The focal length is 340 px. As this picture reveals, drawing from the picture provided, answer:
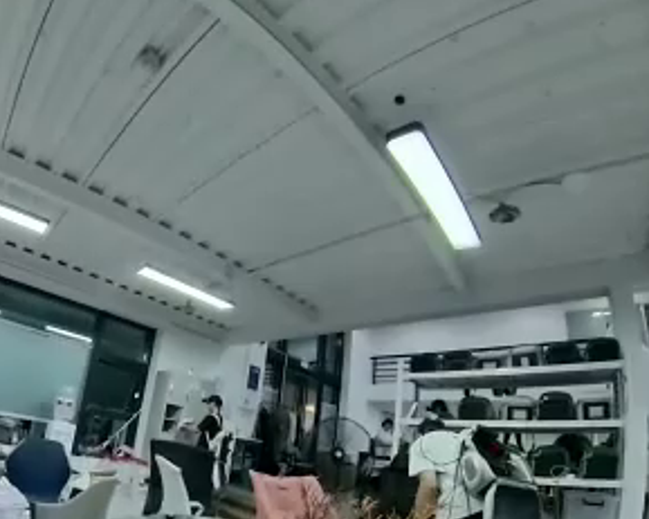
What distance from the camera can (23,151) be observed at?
1.874m

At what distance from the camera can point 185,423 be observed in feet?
12.056

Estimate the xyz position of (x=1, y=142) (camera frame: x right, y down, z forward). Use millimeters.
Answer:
(-2133, -1038, 1744)

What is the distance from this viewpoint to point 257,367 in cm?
498.2

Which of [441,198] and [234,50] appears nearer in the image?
[234,50]

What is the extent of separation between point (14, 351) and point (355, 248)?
3977mm

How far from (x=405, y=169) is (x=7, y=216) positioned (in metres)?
2.757

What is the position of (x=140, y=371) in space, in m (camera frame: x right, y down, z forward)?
(-2.445, 1.481, 3.986)

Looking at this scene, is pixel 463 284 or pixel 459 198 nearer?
pixel 459 198

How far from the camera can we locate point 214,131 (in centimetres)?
206.7

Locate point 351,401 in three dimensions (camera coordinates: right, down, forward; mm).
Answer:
(557, 2302, 5624)

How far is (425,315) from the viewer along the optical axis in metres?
3.823

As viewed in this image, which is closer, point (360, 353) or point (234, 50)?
point (234, 50)

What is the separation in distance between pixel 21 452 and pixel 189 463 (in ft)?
3.643

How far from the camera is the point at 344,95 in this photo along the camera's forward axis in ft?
6.143

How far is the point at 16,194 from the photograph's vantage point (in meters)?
2.205

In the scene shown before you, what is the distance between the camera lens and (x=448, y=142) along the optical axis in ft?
7.229

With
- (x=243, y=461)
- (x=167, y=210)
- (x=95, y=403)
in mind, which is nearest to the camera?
(x=167, y=210)

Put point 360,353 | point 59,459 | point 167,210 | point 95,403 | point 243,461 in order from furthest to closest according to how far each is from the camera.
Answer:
1. point 360,353
2. point 243,461
3. point 95,403
4. point 167,210
5. point 59,459

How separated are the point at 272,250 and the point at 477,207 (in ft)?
5.624

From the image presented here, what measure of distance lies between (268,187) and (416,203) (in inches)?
39.37

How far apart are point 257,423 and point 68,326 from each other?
314.0cm

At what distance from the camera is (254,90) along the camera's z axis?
6.133ft
